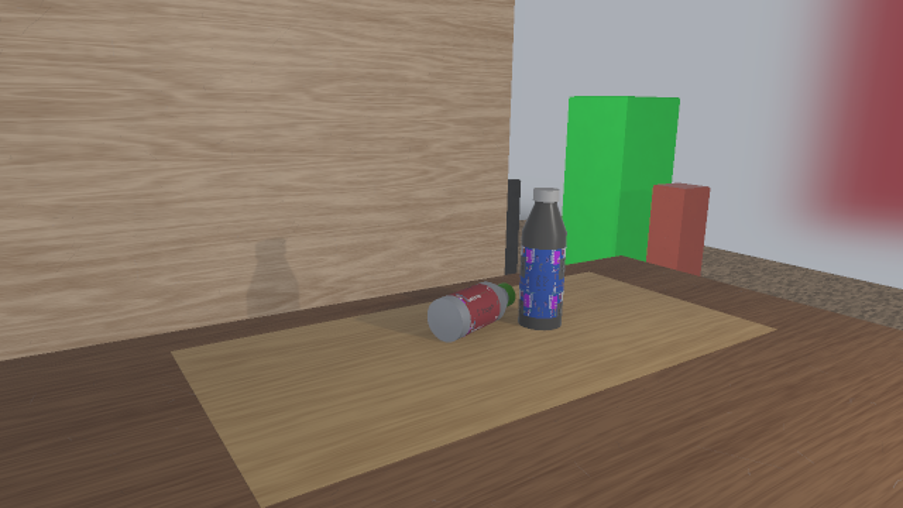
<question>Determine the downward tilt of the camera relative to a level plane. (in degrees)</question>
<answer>~14 degrees</answer>
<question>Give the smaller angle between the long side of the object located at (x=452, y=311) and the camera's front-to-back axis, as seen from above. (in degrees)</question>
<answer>~37 degrees</answer>
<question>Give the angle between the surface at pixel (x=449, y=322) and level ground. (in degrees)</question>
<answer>~90 degrees</answer>
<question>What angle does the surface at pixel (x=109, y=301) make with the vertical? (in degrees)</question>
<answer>~0 degrees</answer>
